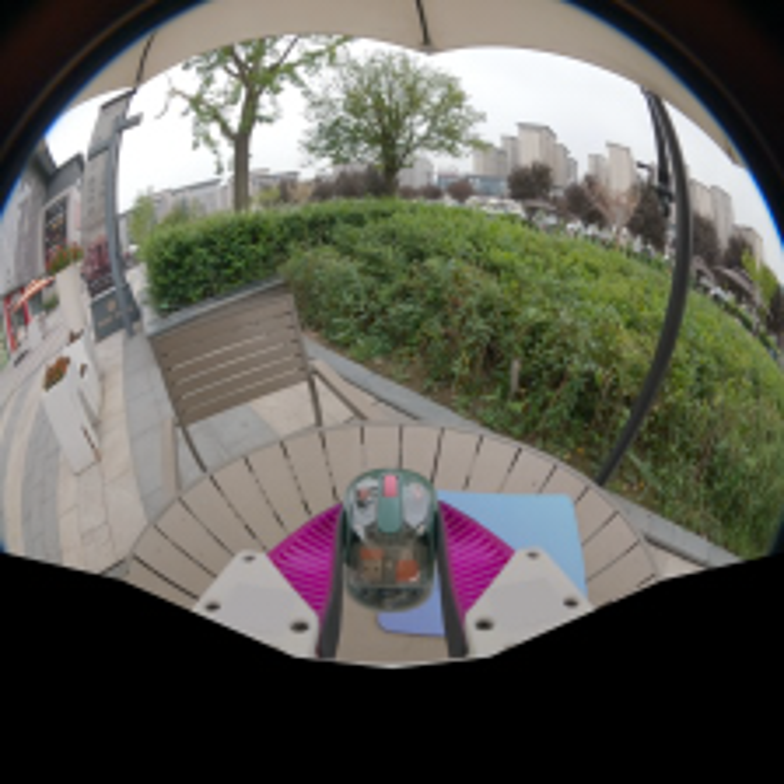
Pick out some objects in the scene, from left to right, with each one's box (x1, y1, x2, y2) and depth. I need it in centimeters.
- brown slatted chair: [147, 280, 385, 494], 81.8 cm
- blue mat: [378, 490, 588, 637], 36.2 cm

